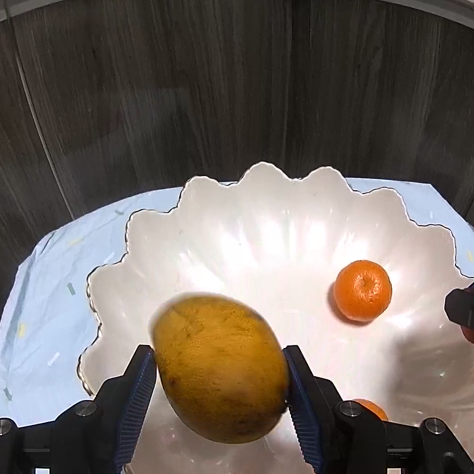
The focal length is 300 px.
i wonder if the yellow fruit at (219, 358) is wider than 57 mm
Nope
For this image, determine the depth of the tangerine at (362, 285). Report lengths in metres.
Around 0.20 m.
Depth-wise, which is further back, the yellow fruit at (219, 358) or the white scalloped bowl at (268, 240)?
It's the white scalloped bowl.
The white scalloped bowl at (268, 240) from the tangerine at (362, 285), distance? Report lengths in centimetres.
It's about 10 cm.
